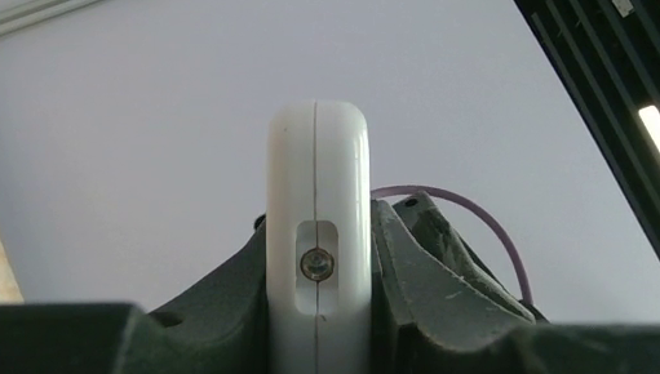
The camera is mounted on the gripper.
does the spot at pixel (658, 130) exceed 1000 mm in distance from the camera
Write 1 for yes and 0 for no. 1
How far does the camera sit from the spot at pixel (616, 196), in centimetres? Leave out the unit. 97.4
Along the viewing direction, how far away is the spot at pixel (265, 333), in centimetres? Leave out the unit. 9.0
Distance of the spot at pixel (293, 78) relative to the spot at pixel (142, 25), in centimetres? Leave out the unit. 26.7
